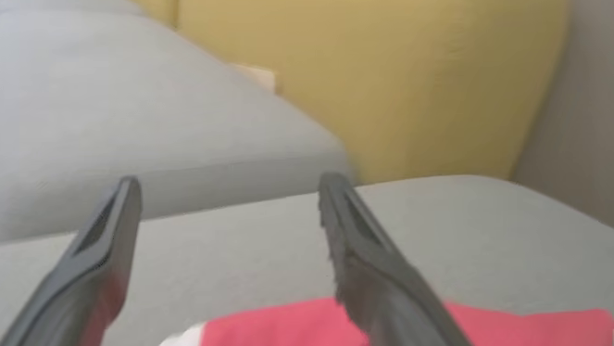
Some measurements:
I want to know how far the spot at [1, 175] is from the camera. Reply in plain English.

The estimated depth of the spot at [1, 175] from the camera is 49.7 centimeters.

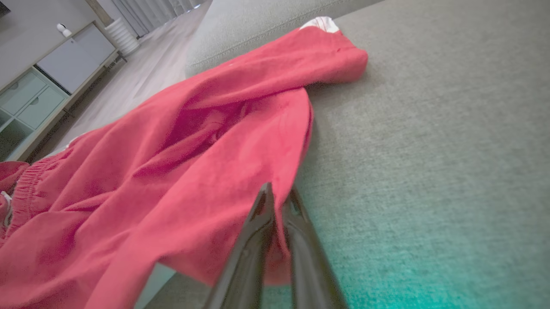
I want to know how far the spot at [61, 137] is from the camera. Reply in plain English.

The estimated depth of the spot at [61, 137] from the camera is 175.1 centimeters.

